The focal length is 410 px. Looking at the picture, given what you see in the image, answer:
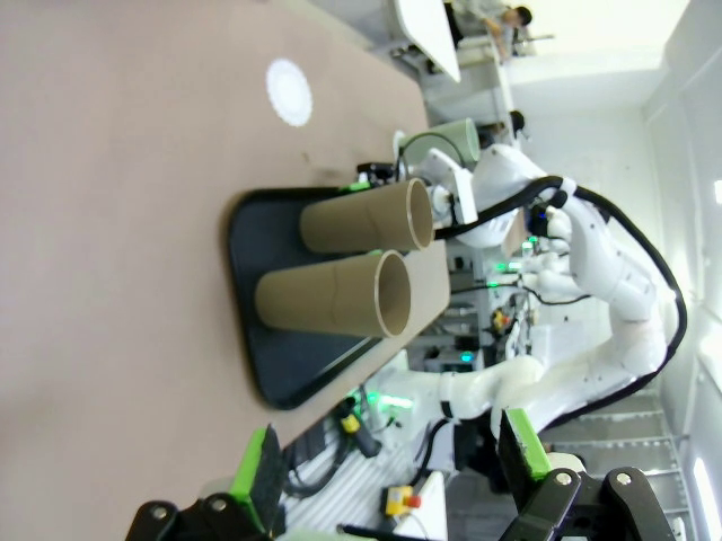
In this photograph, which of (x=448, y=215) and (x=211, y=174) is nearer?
(x=211, y=174)

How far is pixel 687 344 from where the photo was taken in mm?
3454

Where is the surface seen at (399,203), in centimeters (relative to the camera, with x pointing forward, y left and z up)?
(45.4, -4.1, 8.2)

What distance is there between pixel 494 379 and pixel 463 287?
1.53 metres

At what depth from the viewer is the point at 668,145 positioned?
3.45 metres

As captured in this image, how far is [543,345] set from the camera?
7.562ft

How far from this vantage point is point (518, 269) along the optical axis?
8.325ft

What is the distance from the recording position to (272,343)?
18.56 inches

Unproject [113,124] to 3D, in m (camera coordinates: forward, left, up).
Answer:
(0.298, 0.219, 0.134)

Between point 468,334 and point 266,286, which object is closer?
point 266,286

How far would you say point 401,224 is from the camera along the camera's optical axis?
0.46 m

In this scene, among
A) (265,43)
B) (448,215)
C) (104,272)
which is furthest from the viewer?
(448,215)

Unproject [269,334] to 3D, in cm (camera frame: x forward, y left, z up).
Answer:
(46.7, 10.9, -6.6)

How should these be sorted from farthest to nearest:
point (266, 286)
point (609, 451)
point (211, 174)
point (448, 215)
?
1. point (609, 451)
2. point (448, 215)
3. point (266, 286)
4. point (211, 174)

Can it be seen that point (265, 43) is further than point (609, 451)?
No

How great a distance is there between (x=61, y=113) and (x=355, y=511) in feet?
3.15

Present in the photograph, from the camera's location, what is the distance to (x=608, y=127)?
3.96 metres

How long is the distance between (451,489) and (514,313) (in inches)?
89.30

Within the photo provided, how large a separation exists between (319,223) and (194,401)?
0.26 meters

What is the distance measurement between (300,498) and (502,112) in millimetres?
3579

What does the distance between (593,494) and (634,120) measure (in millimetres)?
5183

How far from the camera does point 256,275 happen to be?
0.46m

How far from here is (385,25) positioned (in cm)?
320.3
